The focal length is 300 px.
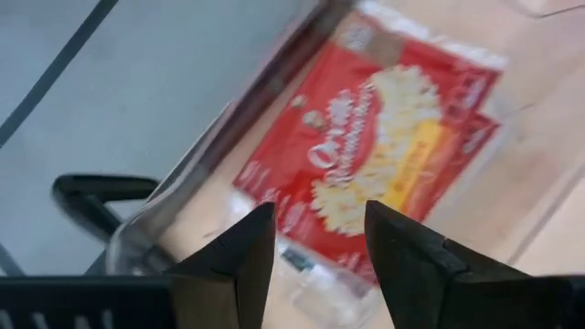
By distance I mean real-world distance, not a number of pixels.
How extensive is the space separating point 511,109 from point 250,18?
3.596ft

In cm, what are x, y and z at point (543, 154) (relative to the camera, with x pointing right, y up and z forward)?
(18.5, 0.9, 21.8)

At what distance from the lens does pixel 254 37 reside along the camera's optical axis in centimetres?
111.9

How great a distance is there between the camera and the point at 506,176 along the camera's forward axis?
0.22m

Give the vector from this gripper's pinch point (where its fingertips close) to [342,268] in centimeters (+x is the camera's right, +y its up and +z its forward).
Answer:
(2.5, -5.6, 11.2)

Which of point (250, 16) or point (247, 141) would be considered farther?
point (250, 16)

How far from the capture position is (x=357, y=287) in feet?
0.76

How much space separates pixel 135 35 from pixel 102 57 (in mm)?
172

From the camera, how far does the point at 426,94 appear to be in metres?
0.20

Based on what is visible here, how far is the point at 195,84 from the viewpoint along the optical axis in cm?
115.0

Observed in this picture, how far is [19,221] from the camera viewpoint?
4.083 ft

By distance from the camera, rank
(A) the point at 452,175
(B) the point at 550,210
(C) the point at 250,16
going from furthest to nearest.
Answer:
(C) the point at 250,16 > (B) the point at 550,210 > (A) the point at 452,175

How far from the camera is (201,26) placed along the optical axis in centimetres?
115.9

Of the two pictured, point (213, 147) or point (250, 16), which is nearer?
point (213, 147)

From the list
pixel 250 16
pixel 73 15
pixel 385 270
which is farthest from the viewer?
pixel 73 15

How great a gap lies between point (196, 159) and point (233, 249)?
0.637 ft

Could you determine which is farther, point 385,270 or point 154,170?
point 154,170

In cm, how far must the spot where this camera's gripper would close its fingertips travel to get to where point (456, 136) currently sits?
13.1

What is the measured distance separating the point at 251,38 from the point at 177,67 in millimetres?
317

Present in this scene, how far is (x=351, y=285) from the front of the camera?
23.2 centimetres

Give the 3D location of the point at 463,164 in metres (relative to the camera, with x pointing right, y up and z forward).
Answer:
(0.110, 0.002, 0.191)

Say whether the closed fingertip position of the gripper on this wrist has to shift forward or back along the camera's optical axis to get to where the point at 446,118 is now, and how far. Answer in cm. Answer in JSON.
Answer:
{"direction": "forward", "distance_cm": 8.3}

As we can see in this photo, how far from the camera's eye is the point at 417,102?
0.647 ft

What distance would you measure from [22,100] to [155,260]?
5.048ft

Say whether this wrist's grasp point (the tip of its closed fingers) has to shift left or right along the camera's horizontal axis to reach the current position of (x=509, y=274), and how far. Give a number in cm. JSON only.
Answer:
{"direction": "right", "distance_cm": 3.1}

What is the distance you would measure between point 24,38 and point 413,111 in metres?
1.77

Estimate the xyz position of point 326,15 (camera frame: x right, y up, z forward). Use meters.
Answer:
(0.026, 0.123, 0.238)
